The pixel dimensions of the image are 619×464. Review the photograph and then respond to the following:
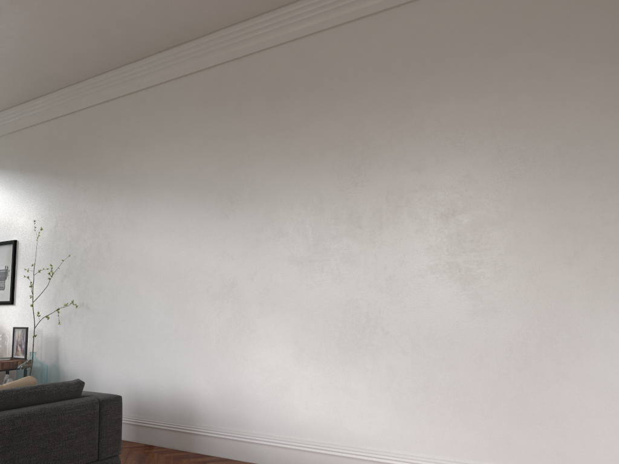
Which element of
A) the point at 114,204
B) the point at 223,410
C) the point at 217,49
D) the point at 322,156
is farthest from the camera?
the point at 114,204

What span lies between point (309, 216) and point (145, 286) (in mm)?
2050

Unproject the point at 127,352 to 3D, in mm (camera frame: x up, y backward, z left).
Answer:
(-1122, -5523, 1878)

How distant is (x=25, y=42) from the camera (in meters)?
5.41

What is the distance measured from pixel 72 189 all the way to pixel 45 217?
0.59 metres

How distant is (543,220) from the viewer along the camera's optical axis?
3516 millimetres

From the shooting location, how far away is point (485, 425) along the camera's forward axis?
3.59 m

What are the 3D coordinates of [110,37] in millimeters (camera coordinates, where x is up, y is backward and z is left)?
(2052, -5338, 1978)

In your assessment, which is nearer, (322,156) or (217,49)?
(322,156)

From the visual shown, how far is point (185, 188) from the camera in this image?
5.30 meters

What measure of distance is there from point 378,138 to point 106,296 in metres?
3.45

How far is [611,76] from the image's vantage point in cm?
338

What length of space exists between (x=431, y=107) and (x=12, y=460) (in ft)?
12.3

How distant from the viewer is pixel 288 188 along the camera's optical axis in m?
4.63

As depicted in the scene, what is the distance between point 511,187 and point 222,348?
111 inches

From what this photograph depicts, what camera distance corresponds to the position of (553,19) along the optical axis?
360 centimetres

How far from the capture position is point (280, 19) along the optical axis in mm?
4817

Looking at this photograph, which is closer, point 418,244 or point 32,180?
point 418,244

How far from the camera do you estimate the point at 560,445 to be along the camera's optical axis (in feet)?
11.0

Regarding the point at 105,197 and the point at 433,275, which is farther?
the point at 105,197

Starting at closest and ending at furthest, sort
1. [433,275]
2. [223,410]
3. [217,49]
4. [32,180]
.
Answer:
[433,275] < [223,410] < [217,49] < [32,180]

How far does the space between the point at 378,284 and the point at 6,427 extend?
8.83 feet

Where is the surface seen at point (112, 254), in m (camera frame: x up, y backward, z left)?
(-0.11, -5.79, 2.13)
